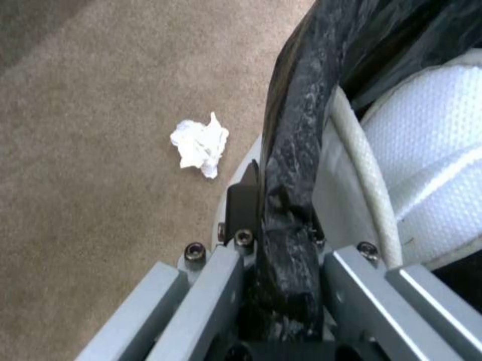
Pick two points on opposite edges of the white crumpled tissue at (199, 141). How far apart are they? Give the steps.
True span: about 9.6 cm
Endpoints: (170, 133), (224, 149)
Apparent span = sqrt((224 - 170)^2 + (149 - 133)^2) = 56 px
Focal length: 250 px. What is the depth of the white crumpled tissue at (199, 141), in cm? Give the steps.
Depth = focal length * true span / apparent span = 250 * 9.6 / 56 = 42.9 cm
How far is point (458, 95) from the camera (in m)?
0.146
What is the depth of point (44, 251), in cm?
35.0
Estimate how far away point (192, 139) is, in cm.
42.6
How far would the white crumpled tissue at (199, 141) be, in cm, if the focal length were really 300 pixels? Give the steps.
Depth = focal length * true span / apparent span = 300 * 9.6 / 56 = 51.4 cm
